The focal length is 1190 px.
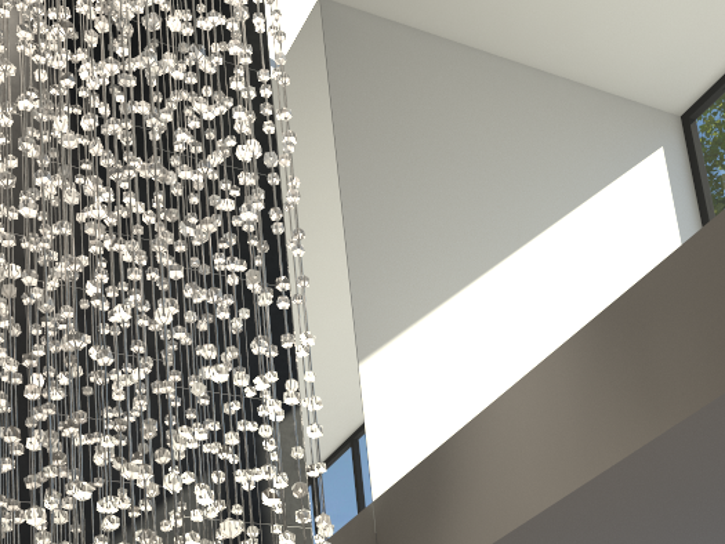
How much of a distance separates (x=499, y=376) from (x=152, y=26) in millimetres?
2683

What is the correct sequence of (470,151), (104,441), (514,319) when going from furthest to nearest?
(470,151) → (514,319) → (104,441)

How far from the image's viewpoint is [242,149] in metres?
3.42

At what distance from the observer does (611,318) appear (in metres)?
3.80

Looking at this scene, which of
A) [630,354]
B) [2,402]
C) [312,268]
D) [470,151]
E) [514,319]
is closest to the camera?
[2,402]

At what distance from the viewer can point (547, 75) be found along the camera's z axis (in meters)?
7.00

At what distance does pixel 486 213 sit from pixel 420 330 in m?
0.88

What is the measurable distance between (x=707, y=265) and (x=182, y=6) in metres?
3.27

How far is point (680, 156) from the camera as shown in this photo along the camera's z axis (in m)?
7.22

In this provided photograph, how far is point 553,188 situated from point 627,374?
2.99 metres

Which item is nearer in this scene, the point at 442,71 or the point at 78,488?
the point at 78,488

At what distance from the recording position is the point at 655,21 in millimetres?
6763

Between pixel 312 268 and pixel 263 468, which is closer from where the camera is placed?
pixel 263 468

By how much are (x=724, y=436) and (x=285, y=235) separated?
8.37 ft

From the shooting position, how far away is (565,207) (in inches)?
257

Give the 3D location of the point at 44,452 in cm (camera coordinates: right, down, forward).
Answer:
(-118, 65, 448)

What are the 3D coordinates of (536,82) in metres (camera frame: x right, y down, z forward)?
(0.94, -0.97, 6.92)

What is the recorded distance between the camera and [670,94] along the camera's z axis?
7.24 meters

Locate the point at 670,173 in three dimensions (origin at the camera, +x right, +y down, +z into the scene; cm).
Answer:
(174, -53, 710)

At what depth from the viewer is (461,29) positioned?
6698mm

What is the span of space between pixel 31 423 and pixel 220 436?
5.21 feet

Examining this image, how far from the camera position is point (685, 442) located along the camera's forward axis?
3532 millimetres

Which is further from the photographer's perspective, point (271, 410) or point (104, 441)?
point (271, 410)
